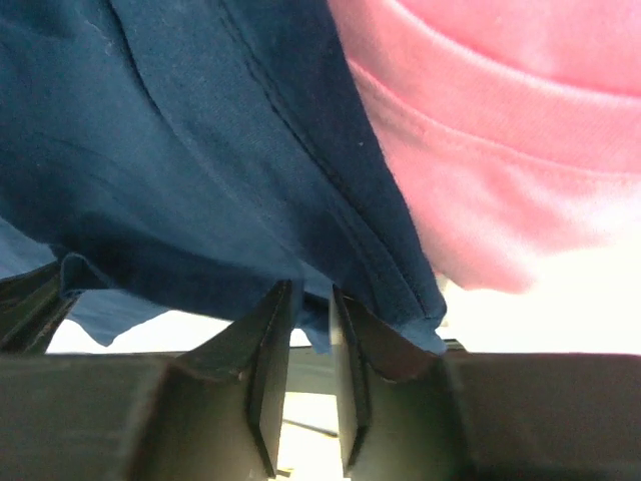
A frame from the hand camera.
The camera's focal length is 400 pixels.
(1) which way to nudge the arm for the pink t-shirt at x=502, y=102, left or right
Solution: Right
